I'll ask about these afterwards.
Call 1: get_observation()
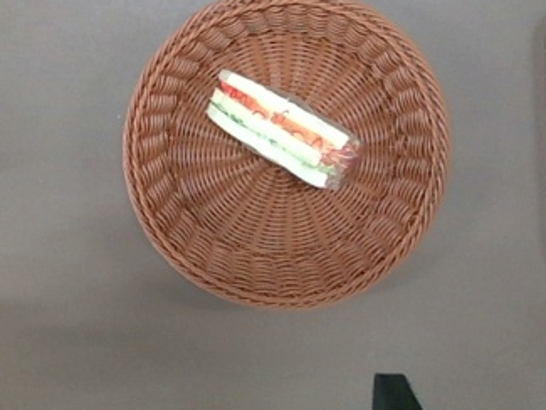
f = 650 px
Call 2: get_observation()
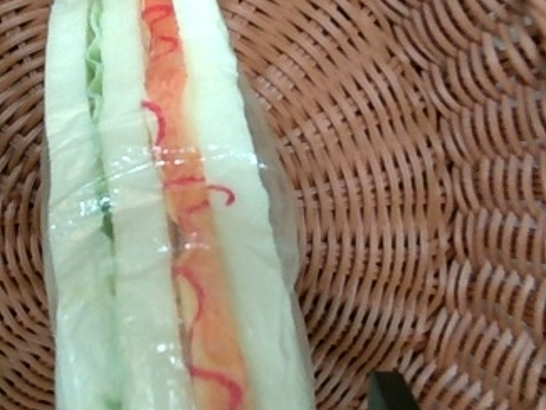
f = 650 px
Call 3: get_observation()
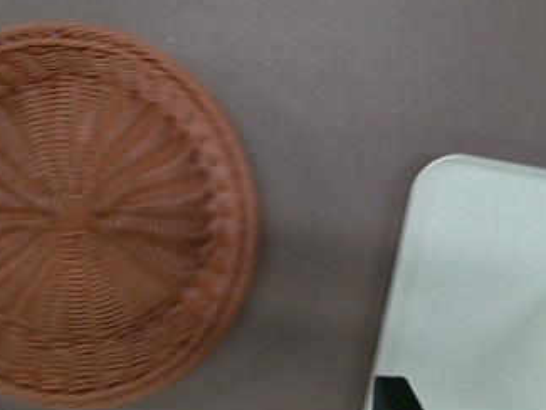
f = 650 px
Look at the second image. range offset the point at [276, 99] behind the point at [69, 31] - 6.2 cm
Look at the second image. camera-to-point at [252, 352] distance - 12.2 cm
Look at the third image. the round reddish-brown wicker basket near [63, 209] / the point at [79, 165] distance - 3.9 cm
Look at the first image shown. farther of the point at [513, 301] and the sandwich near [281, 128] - the point at [513, 301]
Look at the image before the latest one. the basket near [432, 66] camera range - 21.4 cm
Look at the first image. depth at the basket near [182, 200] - 62.8 cm
